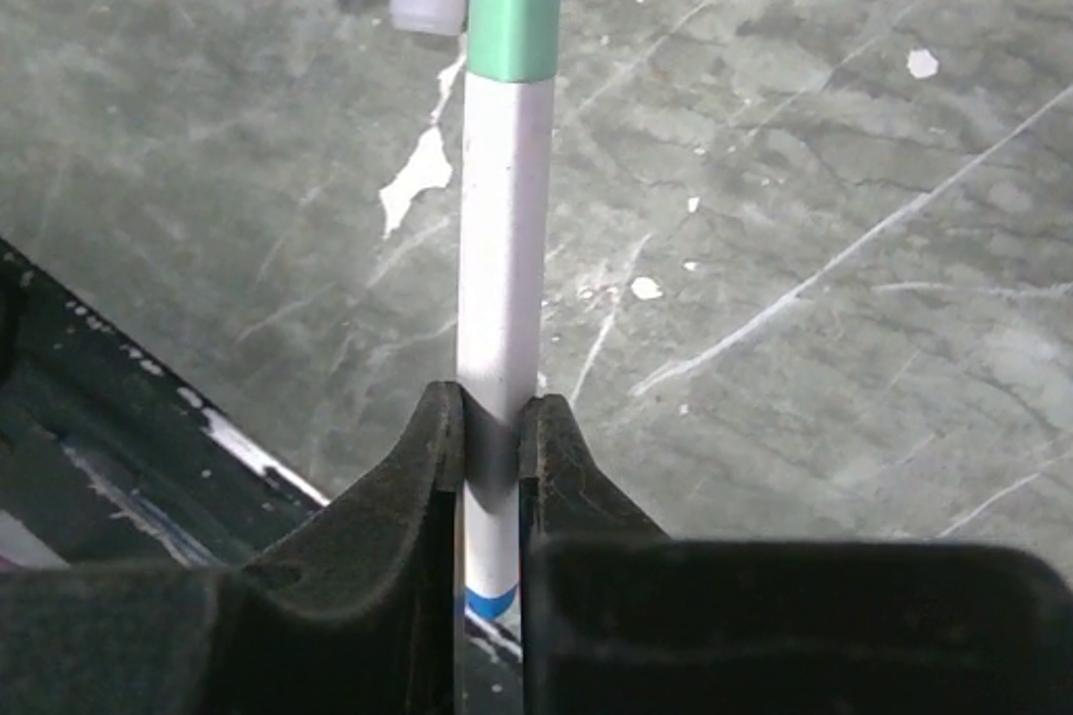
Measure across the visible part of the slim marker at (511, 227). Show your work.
True size ≈ 1.2 cm
Edge pixels: (460, 225), (544, 229)
Size in pixels = √((544 - 460)² + (229 - 225)²) = 84 px
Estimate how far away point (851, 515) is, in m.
0.26
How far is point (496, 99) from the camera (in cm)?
12.3
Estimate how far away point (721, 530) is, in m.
0.28
